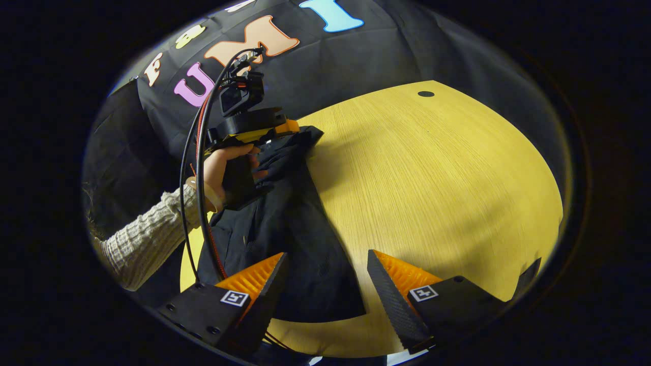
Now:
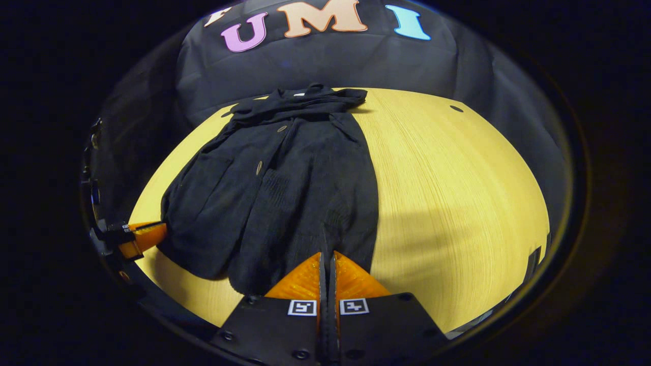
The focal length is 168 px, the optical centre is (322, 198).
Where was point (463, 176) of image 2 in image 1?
[415, 209]
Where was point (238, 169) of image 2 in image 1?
[235, 240]
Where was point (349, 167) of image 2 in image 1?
[299, 231]
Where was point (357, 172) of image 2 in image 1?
[304, 236]
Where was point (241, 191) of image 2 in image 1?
[240, 259]
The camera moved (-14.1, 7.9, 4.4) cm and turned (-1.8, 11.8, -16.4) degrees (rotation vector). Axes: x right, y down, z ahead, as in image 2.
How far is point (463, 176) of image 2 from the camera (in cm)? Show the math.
Same point in image 1: (415, 209)
Lens distortion: too large to triangulate
Depth ≈ 18.9 cm
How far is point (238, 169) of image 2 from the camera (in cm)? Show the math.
Same point in image 1: (235, 240)
Lens distortion: too large to triangulate
Depth ≈ 22.9 cm
